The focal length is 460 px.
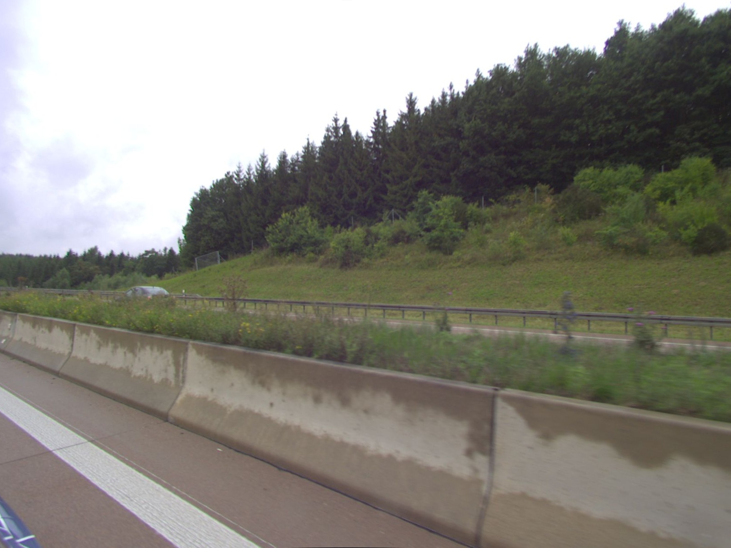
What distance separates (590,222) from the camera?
34138mm

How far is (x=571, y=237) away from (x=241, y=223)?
45719 mm

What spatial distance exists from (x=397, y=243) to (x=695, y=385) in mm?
41045

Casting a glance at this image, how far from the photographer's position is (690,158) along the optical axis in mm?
39995

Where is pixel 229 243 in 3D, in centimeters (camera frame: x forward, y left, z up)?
(7398, 2231, 486)

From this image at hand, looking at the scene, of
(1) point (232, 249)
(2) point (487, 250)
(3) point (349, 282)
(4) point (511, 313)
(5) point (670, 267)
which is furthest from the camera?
(1) point (232, 249)

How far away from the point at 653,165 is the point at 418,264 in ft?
79.1

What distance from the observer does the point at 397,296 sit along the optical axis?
33.1m

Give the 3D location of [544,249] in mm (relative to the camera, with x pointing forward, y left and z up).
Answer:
(32295, -12454, 1684)

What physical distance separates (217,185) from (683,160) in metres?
59.6

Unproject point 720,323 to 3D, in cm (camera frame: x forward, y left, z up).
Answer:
(1645, -1242, -168)

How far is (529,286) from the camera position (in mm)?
28100

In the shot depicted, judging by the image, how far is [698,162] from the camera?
33275 millimetres

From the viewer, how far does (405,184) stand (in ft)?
171

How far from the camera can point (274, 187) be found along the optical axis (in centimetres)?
6629

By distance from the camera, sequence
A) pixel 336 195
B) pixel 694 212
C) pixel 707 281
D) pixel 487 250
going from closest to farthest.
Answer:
pixel 707 281 → pixel 694 212 → pixel 487 250 → pixel 336 195

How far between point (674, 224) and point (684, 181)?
469cm

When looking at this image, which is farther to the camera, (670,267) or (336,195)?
(336,195)

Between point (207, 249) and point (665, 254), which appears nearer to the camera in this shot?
point (665, 254)

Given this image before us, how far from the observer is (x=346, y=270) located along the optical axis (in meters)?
41.5

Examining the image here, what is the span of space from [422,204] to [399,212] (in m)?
8.06

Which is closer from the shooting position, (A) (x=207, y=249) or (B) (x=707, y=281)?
(B) (x=707, y=281)

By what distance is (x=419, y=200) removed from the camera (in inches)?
2041
